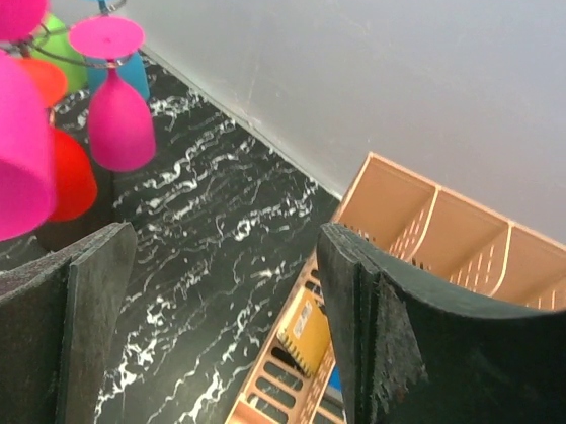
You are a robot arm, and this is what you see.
the yellow notepad horizontal side vs hand: right
L/R of the peach slotted desk organizer at 421,222 w.r.t. gripper: right
the yellow notepad depth estimate (inches): 21
